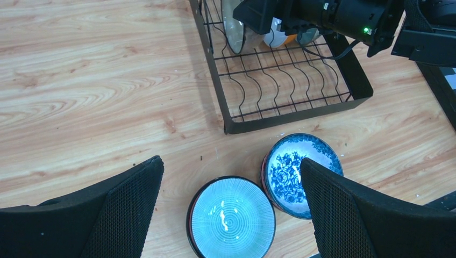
How far should I advance the hand so its fingertips are level with the bowl at 230,214? I need it in centimetres. A rough figure will do.

4 cm

